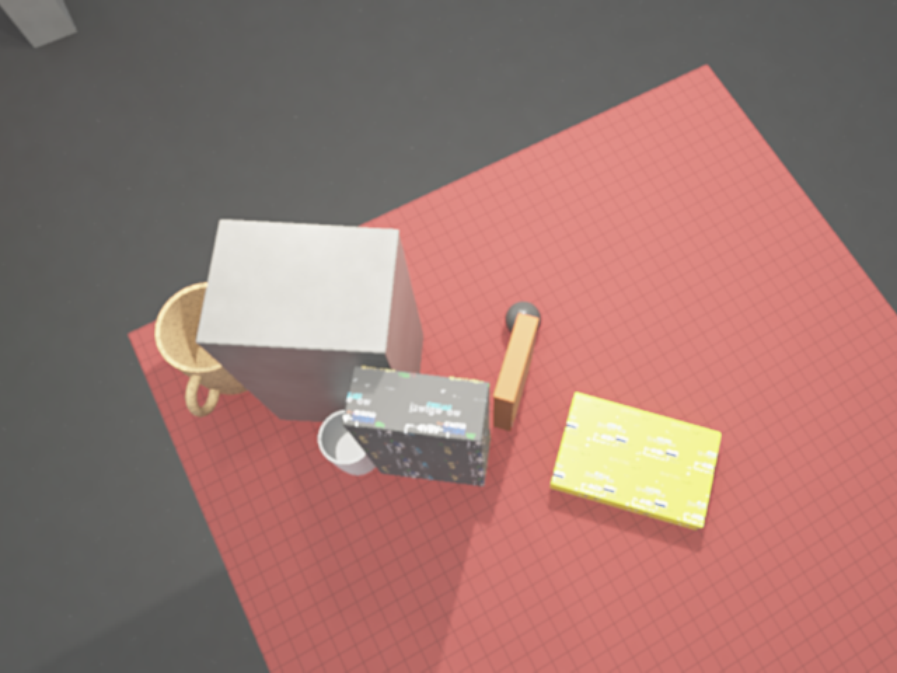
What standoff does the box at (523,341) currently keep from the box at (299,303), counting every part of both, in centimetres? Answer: ~8.2 centimetres
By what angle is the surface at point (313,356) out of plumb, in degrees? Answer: ~0 degrees
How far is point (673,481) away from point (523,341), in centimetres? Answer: ~21.7 centimetres
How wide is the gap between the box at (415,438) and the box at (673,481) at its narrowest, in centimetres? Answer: ~6.8 centimetres
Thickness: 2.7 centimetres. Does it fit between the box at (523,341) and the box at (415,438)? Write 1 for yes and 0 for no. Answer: 0
